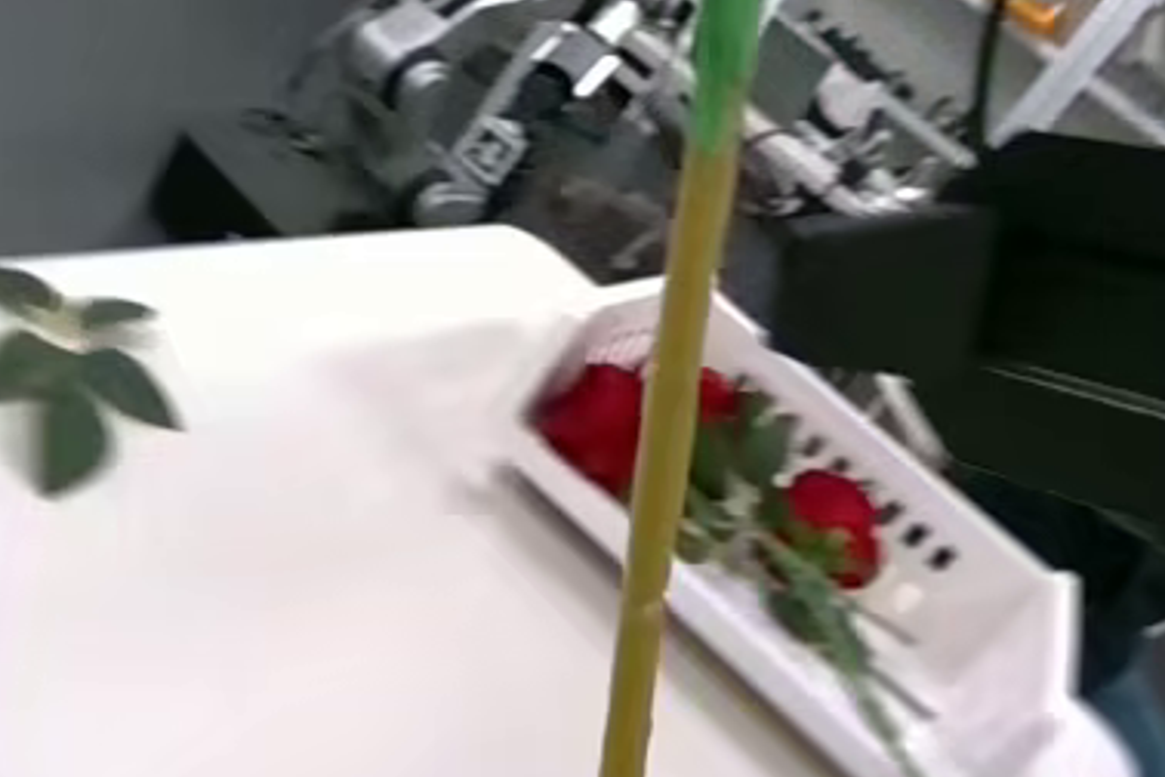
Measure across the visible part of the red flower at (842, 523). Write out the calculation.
Real size ≈ 8.5 cm
Opposite edges: (806, 474), (877, 571)
Size in the image = √((877 − 806)² + (571 − 474)²) = 120 px
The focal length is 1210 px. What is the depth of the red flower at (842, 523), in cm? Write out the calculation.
Distance from the camera = focal length × real size ÷ size in the image = 1210 × 8.5 ÷ 120 = 85.7 cm
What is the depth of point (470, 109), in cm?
232.2
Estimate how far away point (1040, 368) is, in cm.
21.9
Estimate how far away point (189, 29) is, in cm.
344.8
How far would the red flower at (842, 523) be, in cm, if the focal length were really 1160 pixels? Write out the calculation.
Distance from the camera = focal length × real size ÷ size in the image = 1160 × 8.5 ÷ 120 = 82.2 cm
